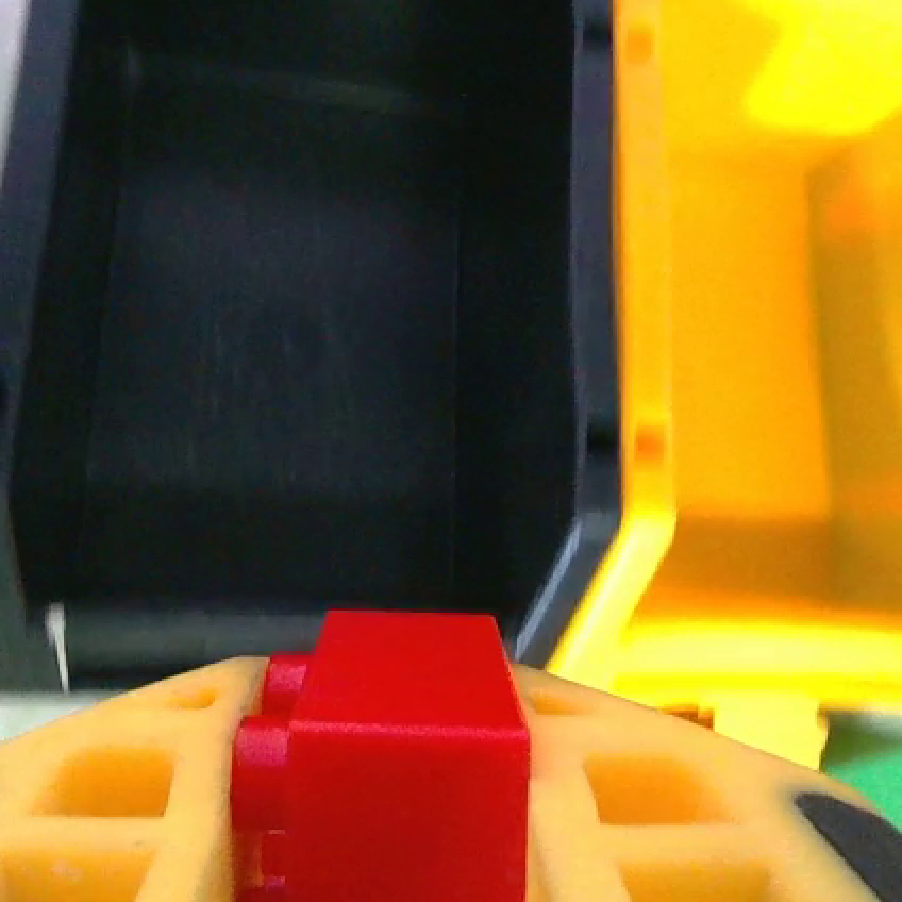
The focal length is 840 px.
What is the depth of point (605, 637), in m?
0.180
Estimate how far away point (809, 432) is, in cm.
25.9
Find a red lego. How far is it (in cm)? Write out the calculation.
Pixel: (381, 762)
Opposite edges: (235, 757), (528, 757)
Size in the image = 528 − 235 = 293 px
True size ≈ 2.4 cm
Depth = focal length × true size ÷ size in the image = 840 × 2.4 ÷ 293 = 6.9 cm
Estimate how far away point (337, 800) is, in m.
0.063
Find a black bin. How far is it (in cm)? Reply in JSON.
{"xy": [292, 371], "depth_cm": 23.0}
